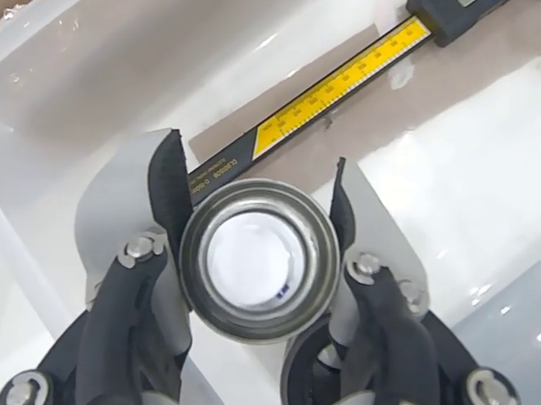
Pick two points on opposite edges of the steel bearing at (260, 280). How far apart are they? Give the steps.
True size ≈ 4.4 cm
Endpoints: (260, 179), (260, 342)
Size in the image = 342 − 179 = 163 px
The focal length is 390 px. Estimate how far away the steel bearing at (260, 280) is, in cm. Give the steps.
Distance from the camera = focal length × true size ÷ size in the image = 390 × 4.4 ÷ 163 = 10.5 cm
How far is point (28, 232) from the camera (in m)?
0.12
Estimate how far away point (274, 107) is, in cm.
20.5
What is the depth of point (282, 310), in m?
0.10
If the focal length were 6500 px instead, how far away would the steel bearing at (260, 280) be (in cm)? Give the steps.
Distance from the camera = focal length × true size ÷ size in the image = 6500 × 4.4 ÷ 163 = 175.5 cm
